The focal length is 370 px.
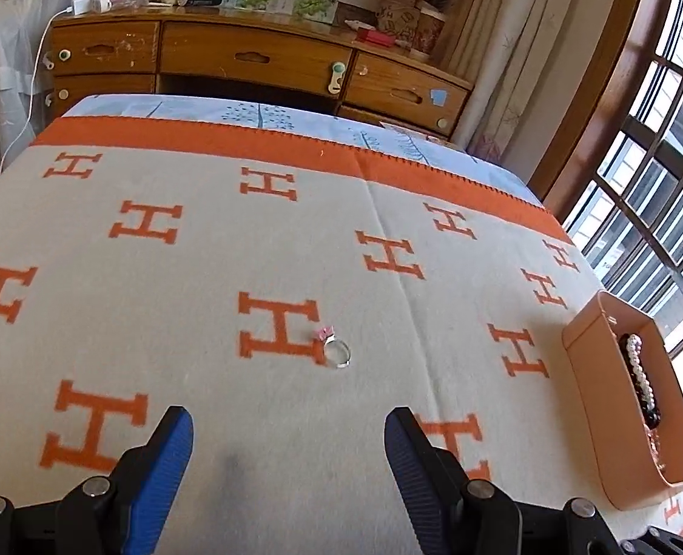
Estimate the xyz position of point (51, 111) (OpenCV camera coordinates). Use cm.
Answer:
(-83.2, -54.2, 78.9)

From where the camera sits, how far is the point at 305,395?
172mm

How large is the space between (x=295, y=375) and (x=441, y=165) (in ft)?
1.250

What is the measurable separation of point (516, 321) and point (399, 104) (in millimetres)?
847

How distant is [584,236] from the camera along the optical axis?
900 millimetres

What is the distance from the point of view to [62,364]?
13.8 centimetres

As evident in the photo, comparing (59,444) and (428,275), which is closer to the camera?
(59,444)

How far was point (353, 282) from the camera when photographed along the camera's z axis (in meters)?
0.242

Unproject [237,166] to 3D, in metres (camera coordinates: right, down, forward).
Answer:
(-0.088, -0.099, 0.307)

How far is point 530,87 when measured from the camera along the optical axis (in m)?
0.854

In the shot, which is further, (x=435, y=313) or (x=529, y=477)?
(x=435, y=313)

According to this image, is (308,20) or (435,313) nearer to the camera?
(435,313)

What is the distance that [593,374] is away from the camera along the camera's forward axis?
9.24 inches

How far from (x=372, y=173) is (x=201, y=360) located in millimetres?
270

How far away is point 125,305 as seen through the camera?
0.174 meters

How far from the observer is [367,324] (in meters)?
0.219

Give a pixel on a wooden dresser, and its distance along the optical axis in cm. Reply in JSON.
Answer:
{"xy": [250, 60], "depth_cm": 83.1}

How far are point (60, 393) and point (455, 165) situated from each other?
1.648 ft

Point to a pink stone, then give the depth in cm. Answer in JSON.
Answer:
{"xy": [336, 350], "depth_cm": 19.8}
